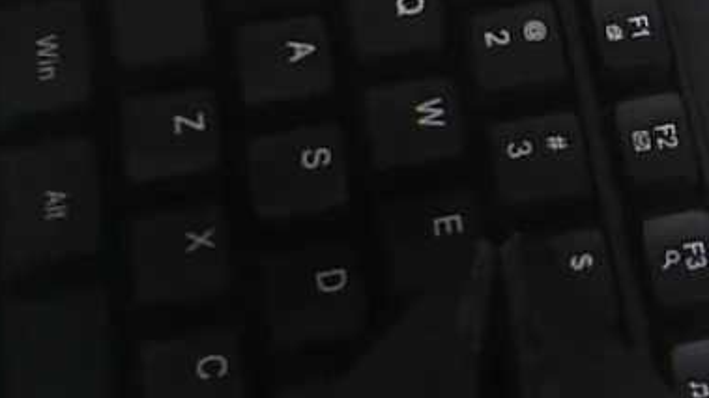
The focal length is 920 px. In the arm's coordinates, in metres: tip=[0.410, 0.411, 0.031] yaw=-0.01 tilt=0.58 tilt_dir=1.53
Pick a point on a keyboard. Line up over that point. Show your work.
Keyboard: pixel (236, 73)
Where the gripper would land: (487, 345)
Gap right in the picture ≈ -0.041 m
Gap up in the picture ≈ 0.043 m
Picture right, in the arm's axes = (cos(yaw), sin(yaw)) = (cos(-0.01), sin(-0.01)) = (1.000, -0.010)
Picture up, in the arm's axes = (-sin(yaw), cos(yaw)) = (0.010, 1.000)
Move = gap right · picture right + gap up · picture up = -0.041 · (1.000, -0.010) + 0.043 · (0.010, 1.000) = (-0.041, 0.043) m
Target = tip + move = (0.410, 0.411) + (-0.041, 0.043) = (0.369, 0.454) m
Distance to move = √((-0.041)² + 0.043²) = 0.059 m
Lined up before the move (within 0.02 m)? 0.059 ≥ 0.02, so no
